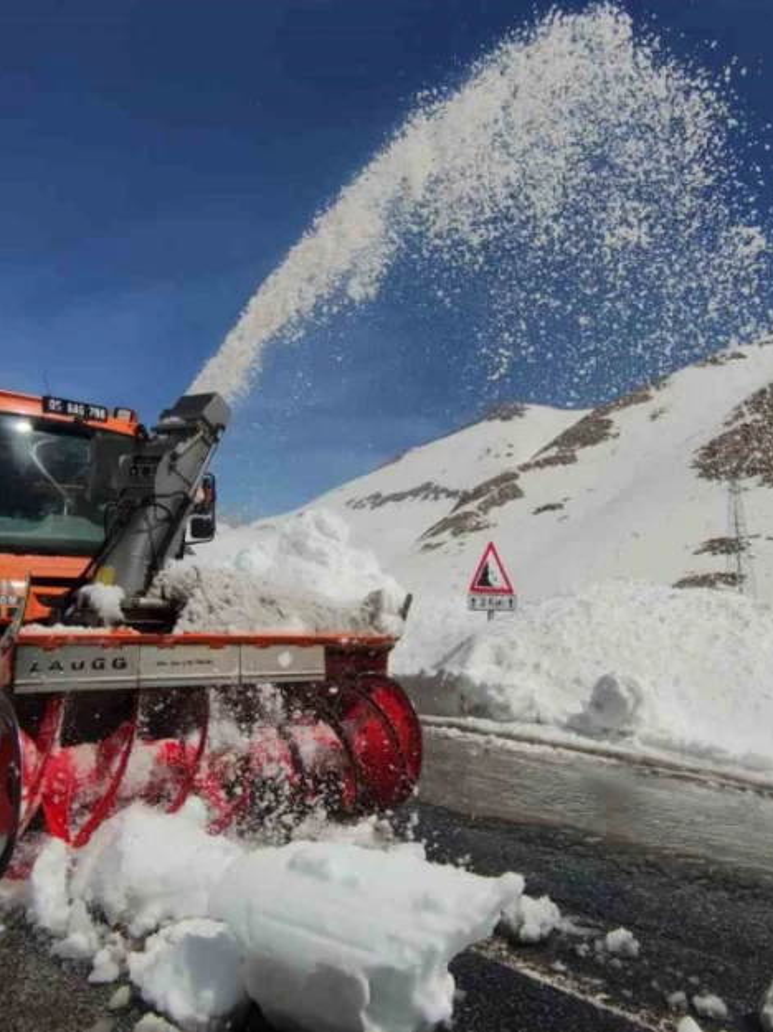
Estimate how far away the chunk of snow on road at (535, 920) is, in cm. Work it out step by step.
Edge pixels: (500, 920), (563, 920)
True size: about 29.3 cm
Size in the image = 563 - 500 = 63 px
Focal length: about 910 px
Distance = focal length * true size / size in the image = 910 * 29.3 / 63 = 423.2 cm
